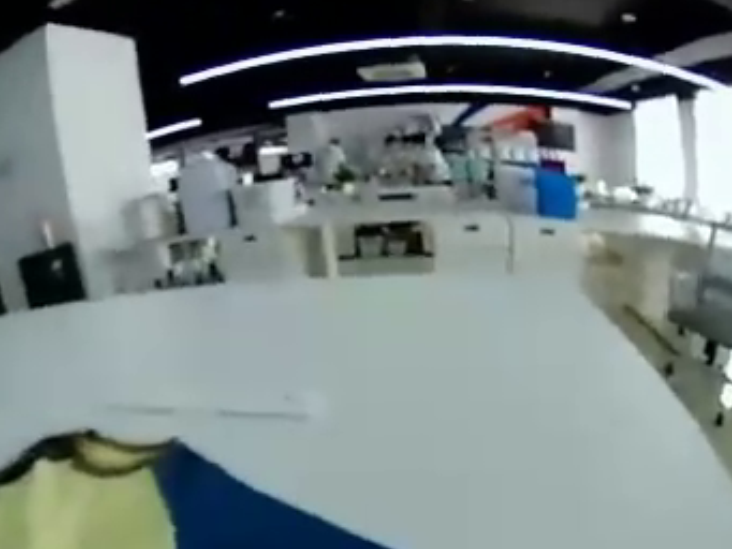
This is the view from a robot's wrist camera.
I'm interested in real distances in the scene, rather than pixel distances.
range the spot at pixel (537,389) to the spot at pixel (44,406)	2 ft
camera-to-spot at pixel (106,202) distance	9 ft
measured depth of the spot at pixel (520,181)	9 ft
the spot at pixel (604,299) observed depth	11 ft
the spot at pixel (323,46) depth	16 ft
